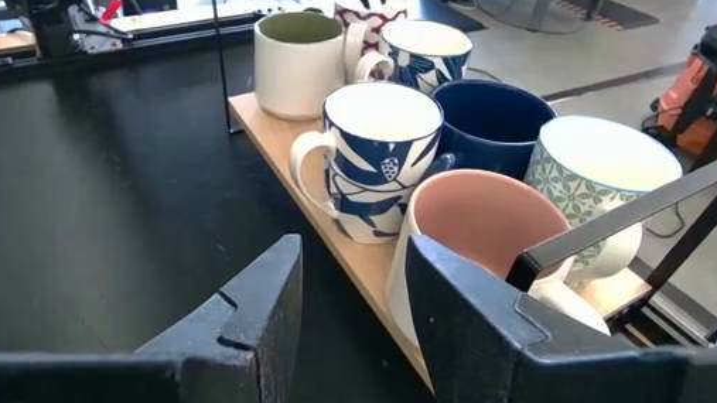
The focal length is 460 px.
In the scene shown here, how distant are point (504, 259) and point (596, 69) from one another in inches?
111.20

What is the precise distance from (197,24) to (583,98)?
7.350ft

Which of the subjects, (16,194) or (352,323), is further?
(16,194)

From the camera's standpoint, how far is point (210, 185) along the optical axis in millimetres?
470

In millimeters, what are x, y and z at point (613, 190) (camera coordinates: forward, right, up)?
(270, 142, 7)

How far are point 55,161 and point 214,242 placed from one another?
0.736 feet

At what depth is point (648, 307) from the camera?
1.243 ft

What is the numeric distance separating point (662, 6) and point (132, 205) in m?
4.373

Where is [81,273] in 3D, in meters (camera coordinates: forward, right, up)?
(0.370, -0.234, -0.061)

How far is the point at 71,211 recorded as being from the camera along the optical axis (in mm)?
422

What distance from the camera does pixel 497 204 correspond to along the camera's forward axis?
0.974 feet

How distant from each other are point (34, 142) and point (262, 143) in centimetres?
27.8

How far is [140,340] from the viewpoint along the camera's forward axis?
1.090ft

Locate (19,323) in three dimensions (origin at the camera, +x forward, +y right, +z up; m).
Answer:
(0.330, -0.259, -0.093)

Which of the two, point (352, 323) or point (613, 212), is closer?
point (613, 212)

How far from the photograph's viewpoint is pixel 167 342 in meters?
0.059

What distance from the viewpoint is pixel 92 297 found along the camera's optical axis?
35.4cm

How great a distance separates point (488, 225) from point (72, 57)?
0.635 meters

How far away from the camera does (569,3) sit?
353.5cm

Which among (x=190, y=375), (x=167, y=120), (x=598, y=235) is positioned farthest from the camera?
(x=167, y=120)

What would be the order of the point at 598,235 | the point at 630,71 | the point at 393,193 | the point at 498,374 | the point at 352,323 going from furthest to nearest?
the point at 630,71 → the point at 352,323 → the point at 393,193 → the point at 598,235 → the point at 498,374

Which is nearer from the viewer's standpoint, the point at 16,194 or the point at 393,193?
the point at 393,193

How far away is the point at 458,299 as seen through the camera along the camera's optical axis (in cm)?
8.3
